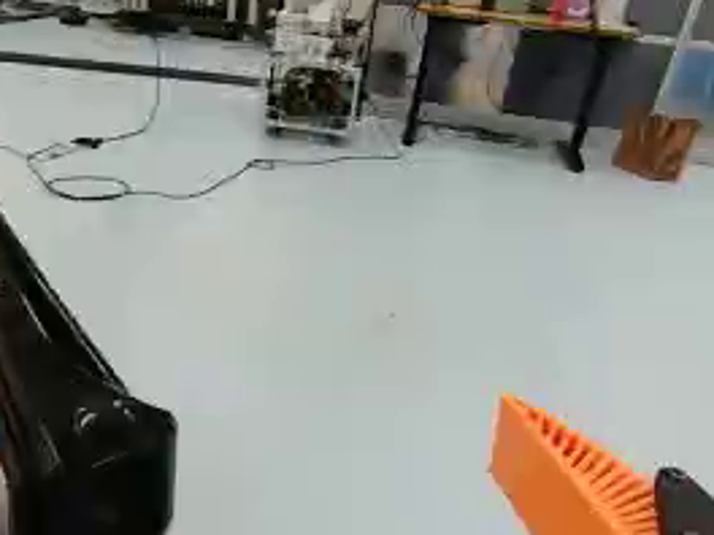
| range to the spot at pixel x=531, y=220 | 2862 mm |
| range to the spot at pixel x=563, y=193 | 3280 mm |
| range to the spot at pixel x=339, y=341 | 1737 mm |
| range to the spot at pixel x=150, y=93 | 3909 mm |
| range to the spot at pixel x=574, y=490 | 151 mm |
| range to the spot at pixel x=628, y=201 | 3309 mm |
